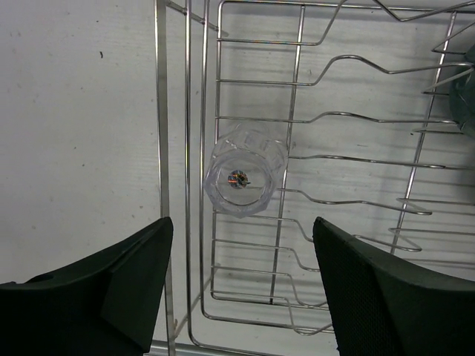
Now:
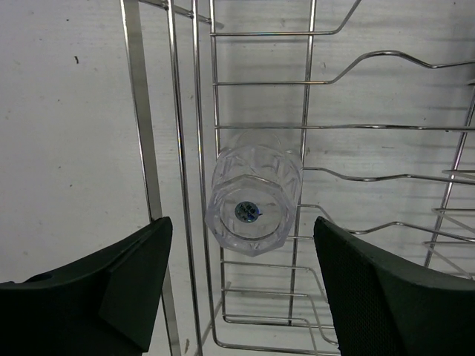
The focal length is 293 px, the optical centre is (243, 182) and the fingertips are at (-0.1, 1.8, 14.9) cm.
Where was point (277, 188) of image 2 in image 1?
[264, 161]
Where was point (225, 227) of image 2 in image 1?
[220, 194]
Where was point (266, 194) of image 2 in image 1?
[255, 165]
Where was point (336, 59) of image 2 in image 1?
[320, 68]
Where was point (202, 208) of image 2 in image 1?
[200, 190]
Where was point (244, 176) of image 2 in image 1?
[238, 149]
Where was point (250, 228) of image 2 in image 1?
[239, 196]
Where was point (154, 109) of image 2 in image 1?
[169, 102]
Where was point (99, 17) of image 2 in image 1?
[125, 20]
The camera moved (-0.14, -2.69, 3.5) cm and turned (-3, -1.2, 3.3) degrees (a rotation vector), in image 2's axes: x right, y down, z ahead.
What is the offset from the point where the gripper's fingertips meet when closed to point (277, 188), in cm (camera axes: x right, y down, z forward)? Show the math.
In image 1: (264, 161)
Lens distortion: small
Corrected for the turn = (264, 161) rotated by (3, 1.2, -3.3) degrees = (269, 144)
Shift in y = 144 - 188 = -44 px
Pixels from centre = 144 - 182 = -38 px
Depth = (focal length * move down - pixels from centre * move ahead) / shift = (293 * (-2.69) - (-38) * 3.5) / (-44) = (-788.17 - (-133)) / (-44) = -655.17 / (-44) = 14.9 cm
Right of the camera = (x - centre x) * depth / focal length = (277 - 243) * 14.9 / 293 = 1.7 cm
Down from the camera = (y - centre y) * depth / focal length = (188 - 182) * 14.9 / 293 = 0.3 cm
Offset = (right, down, depth) - fingertips = (1.7, 0.3, 14.9) - (-0.1, 1.8, 14.9) = (1.8, -1.5, 0.0) cm
Between the fingers? maybe
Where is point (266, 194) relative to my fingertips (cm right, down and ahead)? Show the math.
In image 1: (255, 165)
Lens distortion: small
Corrected for the turn = (255, 165) rotated by (3, 1.2, -3.3) degrees = (260, 149)
Shift in y = 149 - 194 = -45 px
Pixels from centre = 149 - 182 = -33 px
Depth = (focal length * move down - pixels from centre * move ahead) / shift = (293 * (-2.69) - (-33) * 3.5) / (-45) = (-788.17 - (-115.5)) / (-45) = -672.67 / (-45) = 14.9 cm
Right of the camera = (x - centre x) * depth / focal length = (266 - 243) * 14.9 / 293 = 1.2 cm
Down from the camera = (y - centre y) * depth / focal length = (194 - 182) * 14.9 / 293 = 0.6 cm
Offset = (right, down, depth) - fingertips = (1.2, 0.6, 14.9) - (-0.1, 1.8, 14.9) = (1.3, -1.2, 0.0) cm
Between the fingers? maybe
